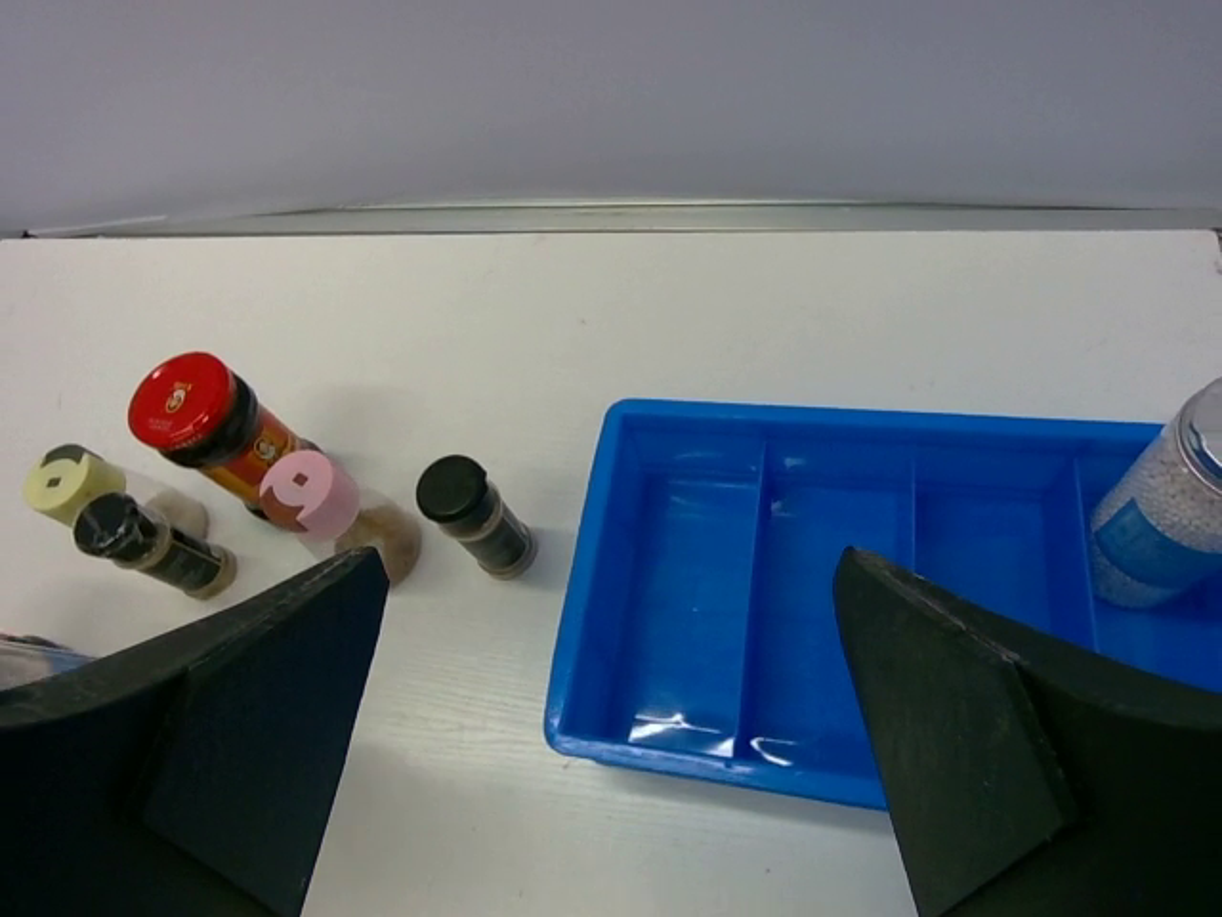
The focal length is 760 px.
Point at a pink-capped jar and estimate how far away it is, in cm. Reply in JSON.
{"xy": [312, 497], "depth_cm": 42.6}
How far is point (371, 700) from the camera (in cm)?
47.2
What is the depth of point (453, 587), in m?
0.498
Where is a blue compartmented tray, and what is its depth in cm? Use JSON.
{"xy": [697, 667], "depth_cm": 43.9}
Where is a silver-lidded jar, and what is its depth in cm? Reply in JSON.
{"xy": [1156, 530], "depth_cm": 33.9}
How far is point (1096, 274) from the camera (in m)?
0.512
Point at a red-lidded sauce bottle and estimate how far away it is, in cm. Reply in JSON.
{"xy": [193, 409], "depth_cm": 44.0}
